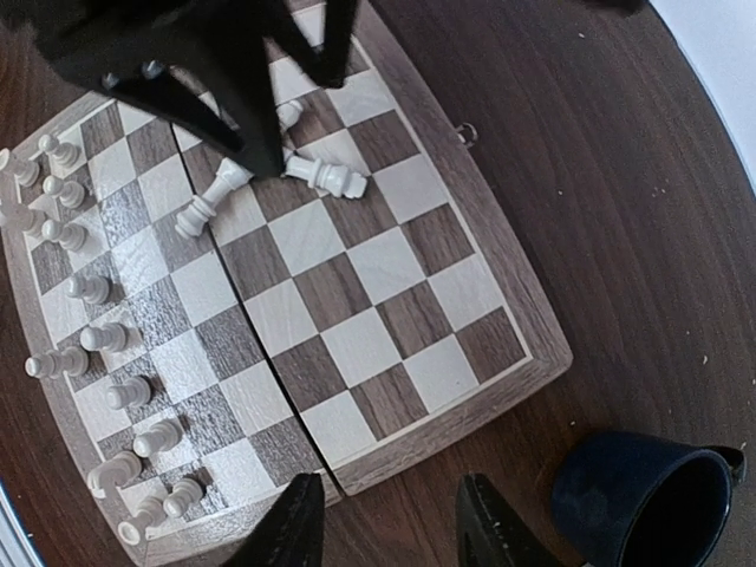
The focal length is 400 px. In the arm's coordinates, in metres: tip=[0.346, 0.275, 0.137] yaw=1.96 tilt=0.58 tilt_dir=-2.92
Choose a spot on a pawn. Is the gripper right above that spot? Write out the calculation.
Pawn: pixel (109, 337)
Where the gripper would land: (369, 422)
Offset right in the image ≈ -0.134 m
Offset up in the image ≈ 0.040 m
Image right, in the arm's axes = (cos(yaw), sin(yaw)) = (cos(1.96), sin(1.96)) = (-0.379, 0.925)
Image up, in the arm's axes = (-sin(yaw), cos(yaw)) = (-0.925, -0.379)
Move = offset right × image right + offset up × image up = -0.134 × (-0.379, 0.925) + 0.040 × (-0.925, -0.379) = (0.014, -0.139) m
New position = tip + move = (0.346, 0.275) + (0.014, -0.139) = (0.360, 0.136) m
Distance to move = √(0.014² + (-0.139)²) = 0.140 m
Lined up (within 0.02 m)? 0.140 ≥ 0.02, so no
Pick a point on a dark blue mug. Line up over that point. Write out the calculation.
Dark blue mug: pixel (639, 501)
Where the gripper would land: (369, 422)
Offset right in the image ≈ 0.119 m
Offset up in the image ≈ -0.041 m
Image right, in the arm's axes = (cos(yaw), sin(yaw)) = (cos(1.96), sin(1.96)) = (-0.379, 0.925)
Image up, in the arm's axes = (-sin(yaw), cos(yaw)) = (-0.925, -0.379)
Move = offset right × image right + offset up × image up = 0.119 × (-0.379, 0.925) + (-0.041) × (-0.925, -0.379) = (-0.007, 0.126) m
New position = tip + move = (0.346, 0.275) + (-0.007, 0.126) = (0.339, 0.401) m
Distance to move = √((-0.007)² + 0.126²) = 0.126 m
Lined up before the move (within 0.02 m)? 0.126 ≥ 0.02, so no
